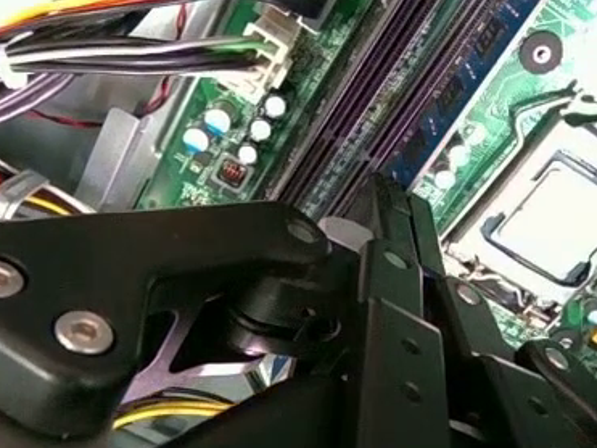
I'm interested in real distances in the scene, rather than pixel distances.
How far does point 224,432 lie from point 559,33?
0.151 m

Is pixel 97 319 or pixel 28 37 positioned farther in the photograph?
pixel 28 37

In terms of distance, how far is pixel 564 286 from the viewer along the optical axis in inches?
8.16

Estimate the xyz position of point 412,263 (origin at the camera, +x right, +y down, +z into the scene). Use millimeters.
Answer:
(23, 8, 127)

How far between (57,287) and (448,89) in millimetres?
137

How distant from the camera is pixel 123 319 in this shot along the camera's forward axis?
3.19 inches

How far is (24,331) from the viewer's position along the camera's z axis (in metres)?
0.073

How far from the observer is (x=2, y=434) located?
73mm

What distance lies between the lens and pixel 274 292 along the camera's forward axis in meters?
0.111

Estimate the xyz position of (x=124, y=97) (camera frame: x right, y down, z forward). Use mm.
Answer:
(-58, -42, 219)

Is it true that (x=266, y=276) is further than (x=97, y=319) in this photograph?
Yes

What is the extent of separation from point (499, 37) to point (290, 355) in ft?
0.368

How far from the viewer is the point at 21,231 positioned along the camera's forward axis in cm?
8.7

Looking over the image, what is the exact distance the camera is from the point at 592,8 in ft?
0.561

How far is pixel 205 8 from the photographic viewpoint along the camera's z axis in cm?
19.4

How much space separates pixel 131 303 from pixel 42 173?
0.557ft

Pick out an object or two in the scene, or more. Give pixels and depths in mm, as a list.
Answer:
- ram (483,44): 178 mm

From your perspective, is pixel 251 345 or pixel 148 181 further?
pixel 148 181
